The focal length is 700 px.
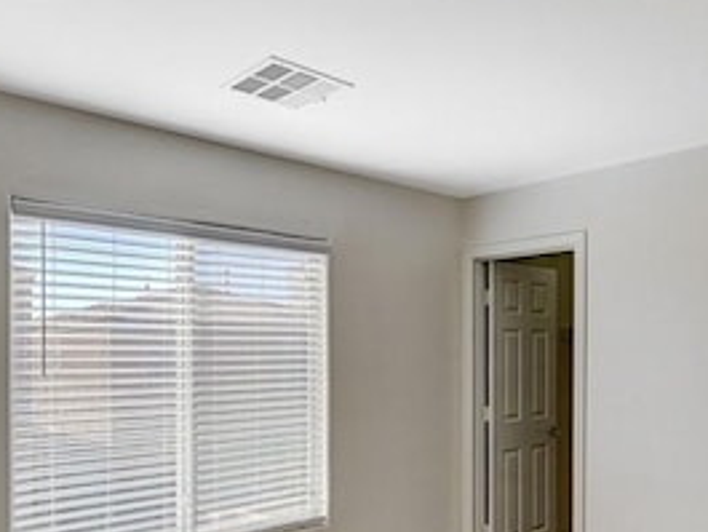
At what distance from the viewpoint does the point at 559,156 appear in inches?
141

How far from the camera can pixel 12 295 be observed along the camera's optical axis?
272 cm

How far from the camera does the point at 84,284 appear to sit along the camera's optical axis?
2904 millimetres

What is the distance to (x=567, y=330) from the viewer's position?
537cm

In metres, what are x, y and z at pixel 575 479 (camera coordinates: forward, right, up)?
(3.66, 1.22, -1.18)

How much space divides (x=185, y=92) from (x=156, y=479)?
1.61m

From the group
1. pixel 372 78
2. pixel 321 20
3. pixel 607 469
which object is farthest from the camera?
pixel 607 469

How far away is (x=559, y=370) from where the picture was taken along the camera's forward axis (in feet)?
16.7

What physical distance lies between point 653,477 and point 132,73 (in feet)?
9.74

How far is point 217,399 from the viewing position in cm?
324

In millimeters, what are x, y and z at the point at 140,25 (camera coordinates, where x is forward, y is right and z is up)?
(2287, -643, 712)

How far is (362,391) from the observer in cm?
381

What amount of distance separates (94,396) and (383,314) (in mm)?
1678

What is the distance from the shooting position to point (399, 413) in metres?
4.00

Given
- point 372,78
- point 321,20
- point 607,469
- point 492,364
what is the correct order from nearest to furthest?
1. point 321,20
2. point 372,78
3. point 607,469
4. point 492,364

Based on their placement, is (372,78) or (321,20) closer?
(321,20)

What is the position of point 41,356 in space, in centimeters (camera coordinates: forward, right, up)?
(274, -120, -37)

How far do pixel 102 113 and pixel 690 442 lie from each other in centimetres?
305

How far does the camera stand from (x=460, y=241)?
14.7 ft

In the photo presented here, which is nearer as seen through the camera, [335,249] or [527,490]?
[335,249]

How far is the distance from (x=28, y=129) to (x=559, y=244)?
8.72ft

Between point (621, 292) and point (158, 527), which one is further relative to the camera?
point (621, 292)

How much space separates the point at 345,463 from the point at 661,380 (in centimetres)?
169
